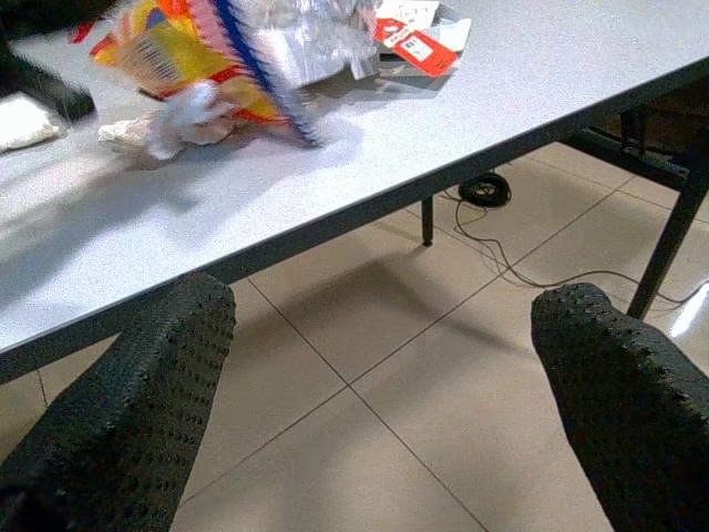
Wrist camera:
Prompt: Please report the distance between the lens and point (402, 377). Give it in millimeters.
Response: approx. 946 mm

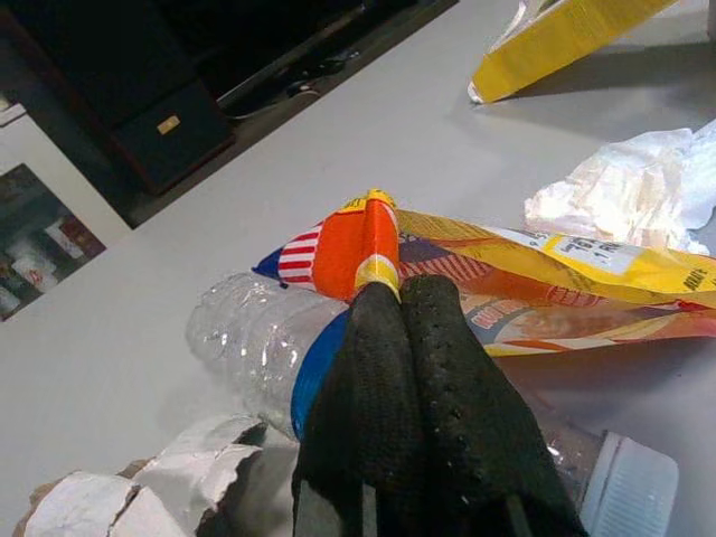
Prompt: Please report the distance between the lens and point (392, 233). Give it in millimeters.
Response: approx. 116 mm

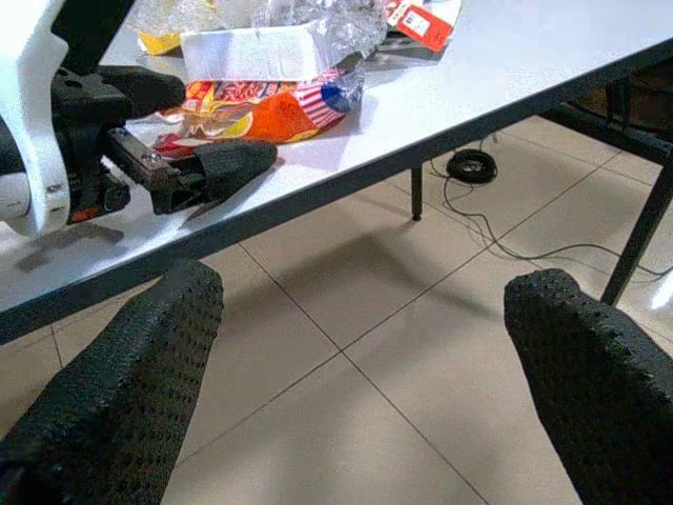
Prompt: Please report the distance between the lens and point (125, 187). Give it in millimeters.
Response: approx. 188 mm

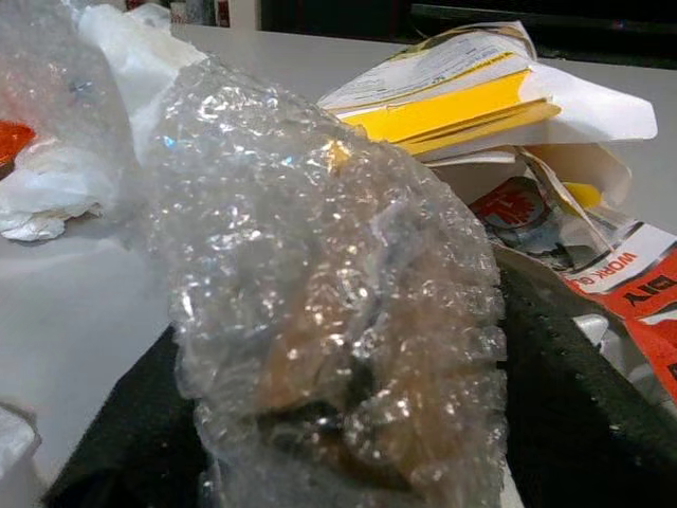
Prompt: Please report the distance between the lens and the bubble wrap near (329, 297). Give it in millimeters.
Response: approx. 59 mm

